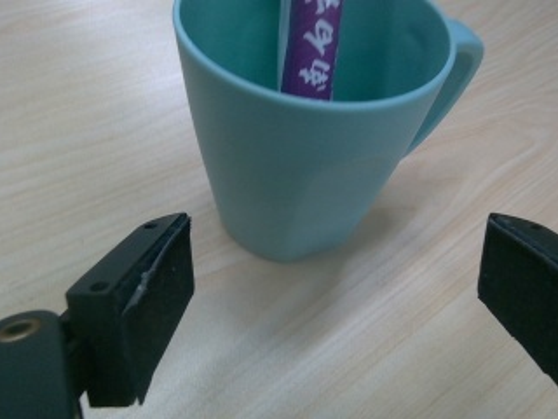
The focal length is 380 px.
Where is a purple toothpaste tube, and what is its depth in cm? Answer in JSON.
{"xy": [313, 16], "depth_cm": 11.7}
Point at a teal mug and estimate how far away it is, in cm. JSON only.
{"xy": [302, 154], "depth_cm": 10.7}
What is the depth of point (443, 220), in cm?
20.3
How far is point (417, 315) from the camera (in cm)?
17.2
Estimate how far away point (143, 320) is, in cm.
7.1
